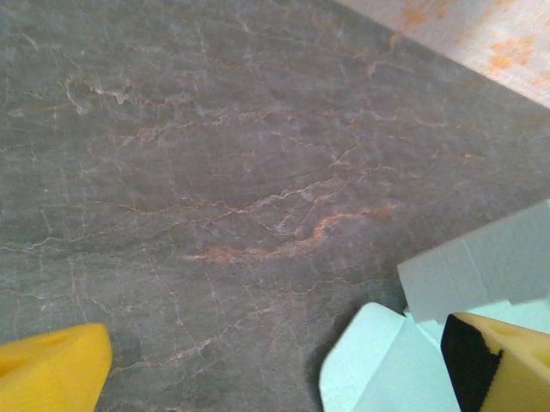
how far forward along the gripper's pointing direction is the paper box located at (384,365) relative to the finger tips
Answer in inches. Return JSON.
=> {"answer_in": 3.5}
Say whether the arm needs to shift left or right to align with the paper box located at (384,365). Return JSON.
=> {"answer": "right"}
